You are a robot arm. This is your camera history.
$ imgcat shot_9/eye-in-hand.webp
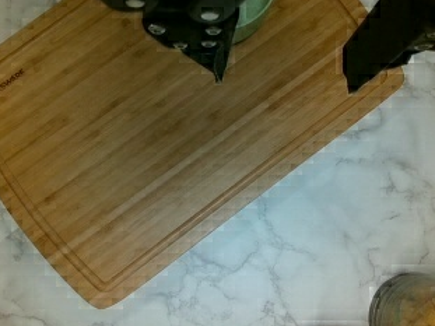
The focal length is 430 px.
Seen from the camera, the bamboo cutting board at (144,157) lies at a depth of 17.7 inches.
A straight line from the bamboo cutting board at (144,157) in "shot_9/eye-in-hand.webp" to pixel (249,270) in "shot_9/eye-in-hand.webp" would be 6.3 inches long.
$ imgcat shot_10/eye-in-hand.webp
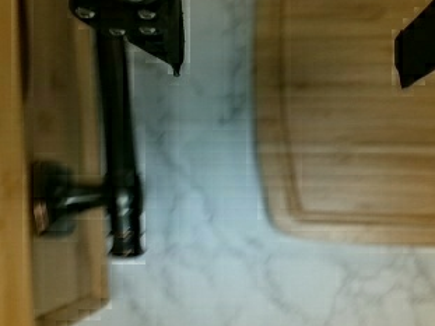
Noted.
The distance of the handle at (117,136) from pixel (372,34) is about 8.6 inches.
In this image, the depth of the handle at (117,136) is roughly 11.3 inches.
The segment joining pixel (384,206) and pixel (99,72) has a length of 9.2 inches.
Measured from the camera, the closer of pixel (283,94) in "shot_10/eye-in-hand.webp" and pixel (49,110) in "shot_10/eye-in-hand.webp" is pixel (49,110) in "shot_10/eye-in-hand.webp".
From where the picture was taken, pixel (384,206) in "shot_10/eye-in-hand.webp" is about 13.2 inches away.
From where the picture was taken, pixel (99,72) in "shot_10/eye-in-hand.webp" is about 11.6 inches away.
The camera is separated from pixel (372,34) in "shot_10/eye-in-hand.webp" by 13.8 inches.
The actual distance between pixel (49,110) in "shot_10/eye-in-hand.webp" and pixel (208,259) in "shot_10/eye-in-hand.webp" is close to 6.8 inches.
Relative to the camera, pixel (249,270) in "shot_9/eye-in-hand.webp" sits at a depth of 17.7 inches.
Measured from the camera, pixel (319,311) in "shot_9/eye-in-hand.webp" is 17.6 inches away.
